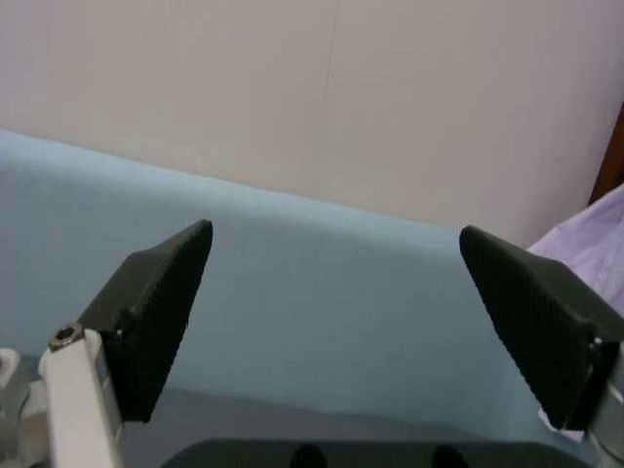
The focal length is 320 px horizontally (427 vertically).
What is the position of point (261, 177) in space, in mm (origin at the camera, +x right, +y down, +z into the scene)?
(-118, -106, 773)

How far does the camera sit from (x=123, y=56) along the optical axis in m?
0.71

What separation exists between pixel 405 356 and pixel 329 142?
451mm

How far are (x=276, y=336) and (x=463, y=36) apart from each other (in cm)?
69.5

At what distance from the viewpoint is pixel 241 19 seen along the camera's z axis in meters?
0.71

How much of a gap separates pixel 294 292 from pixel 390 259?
0.24m

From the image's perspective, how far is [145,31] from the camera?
2.314 feet

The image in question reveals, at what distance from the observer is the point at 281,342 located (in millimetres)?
767

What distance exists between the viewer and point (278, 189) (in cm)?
77.6

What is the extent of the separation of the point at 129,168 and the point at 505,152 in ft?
2.99

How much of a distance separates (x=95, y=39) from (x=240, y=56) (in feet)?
1.06

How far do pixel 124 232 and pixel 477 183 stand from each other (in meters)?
0.87

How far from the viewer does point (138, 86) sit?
72.4 cm

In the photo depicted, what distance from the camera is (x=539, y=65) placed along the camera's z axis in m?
0.76

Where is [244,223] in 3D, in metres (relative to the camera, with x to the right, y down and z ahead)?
(-0.153, -0.021, 0.736)

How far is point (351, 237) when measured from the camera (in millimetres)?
750

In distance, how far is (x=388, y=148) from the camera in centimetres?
77.7

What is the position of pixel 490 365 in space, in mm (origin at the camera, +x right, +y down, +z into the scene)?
(455, 245, 793)
